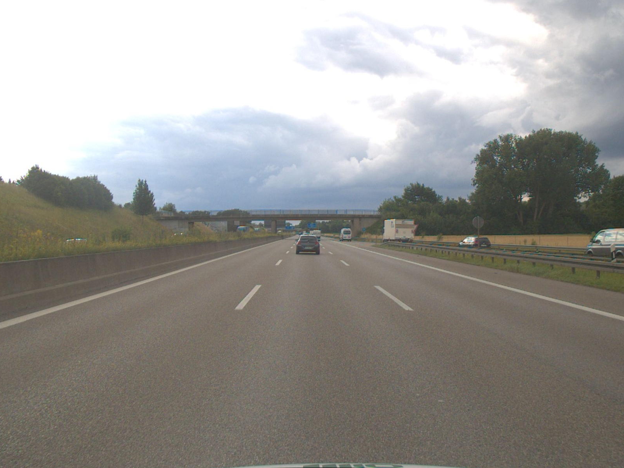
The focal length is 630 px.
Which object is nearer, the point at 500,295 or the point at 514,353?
the point at 514,353

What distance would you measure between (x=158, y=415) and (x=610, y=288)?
16.7m

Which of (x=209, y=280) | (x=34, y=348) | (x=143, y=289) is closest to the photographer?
(x=34, y=348)

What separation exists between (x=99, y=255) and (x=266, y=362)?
11.5m

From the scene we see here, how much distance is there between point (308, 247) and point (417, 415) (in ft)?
129

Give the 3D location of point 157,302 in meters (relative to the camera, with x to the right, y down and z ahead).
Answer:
(-3.49, 1.47, 14.25)

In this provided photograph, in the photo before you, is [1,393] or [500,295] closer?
[1,393]

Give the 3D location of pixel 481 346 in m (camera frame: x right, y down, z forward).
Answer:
(2.38, 1.50, 8.83)

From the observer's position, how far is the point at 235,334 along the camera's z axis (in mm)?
9694

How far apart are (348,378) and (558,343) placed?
3965 millimetres

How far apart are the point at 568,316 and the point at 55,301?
10.8 metres

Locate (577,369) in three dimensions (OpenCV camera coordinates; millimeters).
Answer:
(3084, 1498, 7283)

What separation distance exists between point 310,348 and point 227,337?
158cm

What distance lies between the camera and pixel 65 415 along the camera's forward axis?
5.41m

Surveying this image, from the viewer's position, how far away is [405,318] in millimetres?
11635

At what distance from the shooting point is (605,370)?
7265mm

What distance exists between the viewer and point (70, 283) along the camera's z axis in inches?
598

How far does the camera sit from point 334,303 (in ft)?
46.3

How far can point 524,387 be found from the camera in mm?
6430

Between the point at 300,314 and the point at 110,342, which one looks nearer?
the point at 110,342

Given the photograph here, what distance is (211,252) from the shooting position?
38.5 m

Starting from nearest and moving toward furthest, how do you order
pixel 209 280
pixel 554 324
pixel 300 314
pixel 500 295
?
1. pixel 554 324
2. pixel 300 314
3. pixel 500 295
4. pixel 209 280

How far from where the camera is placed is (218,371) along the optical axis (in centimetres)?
713
